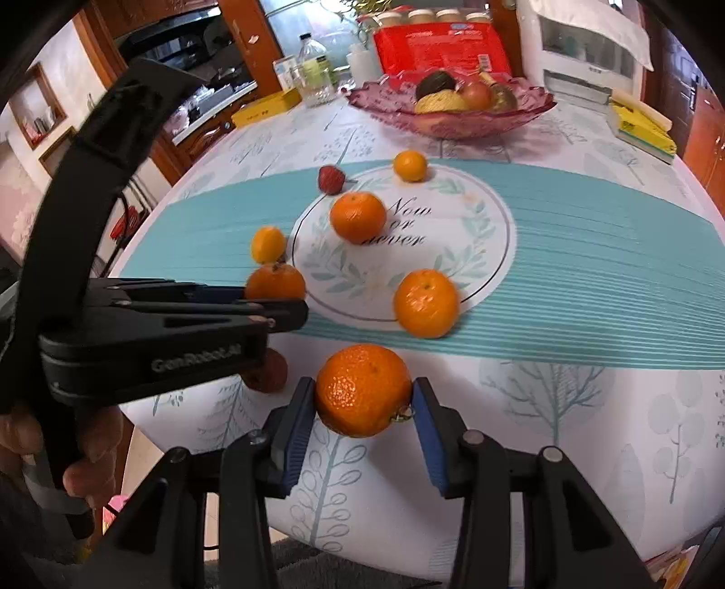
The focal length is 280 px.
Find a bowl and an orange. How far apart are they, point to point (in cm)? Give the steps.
Bowl: pixel (389, 98), depth ≈ 32.8 cm
Orange: pixel (363, 383), depth ≈ 10.5 cm
Gap across the image ≈ 35.3 cm
Depth gap = 32.8 - 10.5 = 22.3 cm
Straight-line distance = √(gap across the image² + depth gap²) = √(35.3² + 22.3²) = 41.8 cm
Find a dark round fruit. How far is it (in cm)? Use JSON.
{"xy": [439, 80], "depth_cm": 26.6}
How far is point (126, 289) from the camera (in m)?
0.103
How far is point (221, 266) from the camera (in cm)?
26.5
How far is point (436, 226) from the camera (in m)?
0.218
